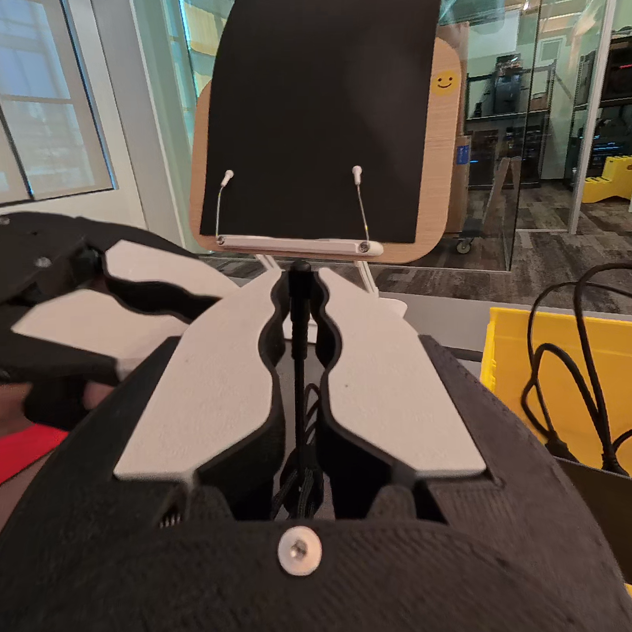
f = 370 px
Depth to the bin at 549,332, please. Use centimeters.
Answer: That's 31.1cm.
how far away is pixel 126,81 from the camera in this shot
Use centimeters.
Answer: 294.7cm, roughly.
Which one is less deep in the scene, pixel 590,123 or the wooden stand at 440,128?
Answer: The wooden stand at 440,128, by the look of it.
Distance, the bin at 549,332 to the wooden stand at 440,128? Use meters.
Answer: Looks like 0.223m.
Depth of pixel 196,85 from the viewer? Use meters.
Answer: It's roughly 4.004m from the lens.
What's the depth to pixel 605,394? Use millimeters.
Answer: 309mm, roughly.
